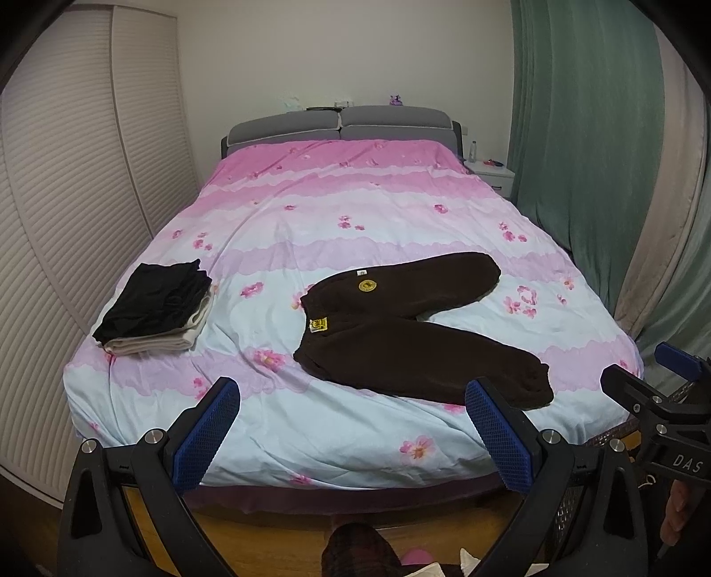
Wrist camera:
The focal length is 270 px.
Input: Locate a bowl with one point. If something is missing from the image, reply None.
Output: None
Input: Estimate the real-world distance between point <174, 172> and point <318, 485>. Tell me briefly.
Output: Roughly 2341 mm in a straight line.
